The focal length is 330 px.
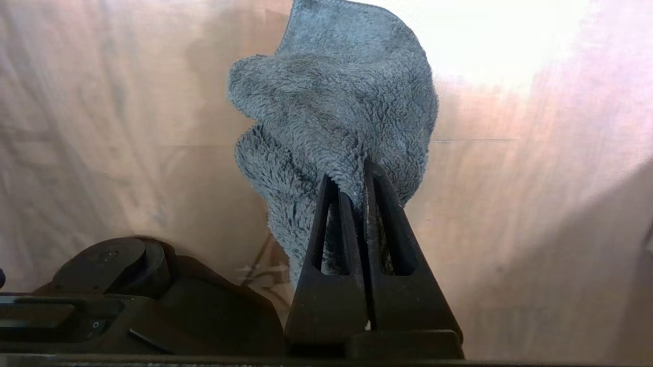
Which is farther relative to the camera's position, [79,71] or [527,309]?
[527,309]

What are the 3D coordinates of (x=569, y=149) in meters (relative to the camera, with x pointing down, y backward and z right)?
(-0.057, -0.475, 0.351)

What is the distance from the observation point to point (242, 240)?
1.788 ft

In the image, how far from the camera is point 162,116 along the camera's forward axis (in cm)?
46.2

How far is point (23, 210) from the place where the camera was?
1.741 feet

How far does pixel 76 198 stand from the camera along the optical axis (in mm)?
517

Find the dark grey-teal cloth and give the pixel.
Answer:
(336, 101)

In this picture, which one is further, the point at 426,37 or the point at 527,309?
the point at 527,309

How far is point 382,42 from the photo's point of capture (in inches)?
6.72

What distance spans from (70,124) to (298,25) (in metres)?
0.452

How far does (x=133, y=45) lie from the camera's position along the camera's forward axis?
42.3cm

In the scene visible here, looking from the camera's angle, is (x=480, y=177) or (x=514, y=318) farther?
(x=514, y=318)

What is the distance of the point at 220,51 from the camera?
424mm

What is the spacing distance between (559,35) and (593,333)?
54.4 cm

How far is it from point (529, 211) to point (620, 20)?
27.5 centimetres

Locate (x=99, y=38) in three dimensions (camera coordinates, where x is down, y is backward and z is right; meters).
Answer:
(-0.193, -0.419, -0.292)

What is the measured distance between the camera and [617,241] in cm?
53.1

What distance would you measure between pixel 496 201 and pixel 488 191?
2.1 centimetres
